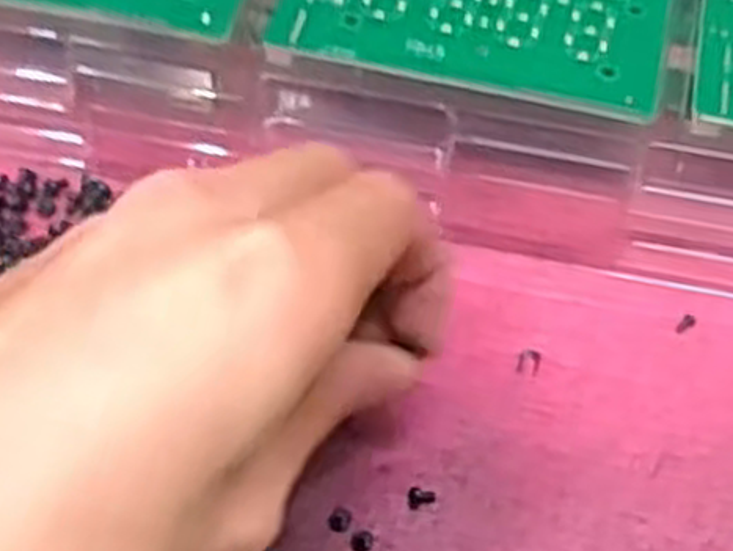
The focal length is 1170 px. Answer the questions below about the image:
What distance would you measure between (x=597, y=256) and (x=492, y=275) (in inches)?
1.20

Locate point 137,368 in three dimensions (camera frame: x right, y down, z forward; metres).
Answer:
(-0.034, 0.014, 0.184)

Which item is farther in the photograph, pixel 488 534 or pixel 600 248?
pixel 600 248

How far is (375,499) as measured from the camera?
0.942 feet

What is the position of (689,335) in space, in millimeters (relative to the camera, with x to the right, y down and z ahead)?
(87, 16, 308)

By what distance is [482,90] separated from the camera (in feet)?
1.038

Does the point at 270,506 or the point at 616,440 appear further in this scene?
the point at 616,440

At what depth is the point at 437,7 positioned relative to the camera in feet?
1.092

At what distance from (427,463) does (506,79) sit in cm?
10.6

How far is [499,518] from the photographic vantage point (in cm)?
28.3

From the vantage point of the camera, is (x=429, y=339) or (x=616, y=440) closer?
(x=429, y=339)

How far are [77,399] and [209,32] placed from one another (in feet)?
0.557

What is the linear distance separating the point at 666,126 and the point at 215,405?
0.557 feet

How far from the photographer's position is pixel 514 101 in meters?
0.315

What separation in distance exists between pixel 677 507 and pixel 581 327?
5.7cm

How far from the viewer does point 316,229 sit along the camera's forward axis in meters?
0.203

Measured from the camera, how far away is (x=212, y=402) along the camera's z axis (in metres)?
0.188

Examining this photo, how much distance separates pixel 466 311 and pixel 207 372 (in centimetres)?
14.1

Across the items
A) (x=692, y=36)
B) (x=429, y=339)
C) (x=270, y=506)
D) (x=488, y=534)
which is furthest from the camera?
(x=692, y=36)

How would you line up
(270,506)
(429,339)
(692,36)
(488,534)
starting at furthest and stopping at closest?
(692,36) → (488,534) → (429,339) → (270,506)

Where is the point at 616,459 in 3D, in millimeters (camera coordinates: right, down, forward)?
(63, 46, 290)

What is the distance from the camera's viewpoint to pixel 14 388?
0.182 metres

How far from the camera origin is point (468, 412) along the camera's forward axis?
0.300 meters
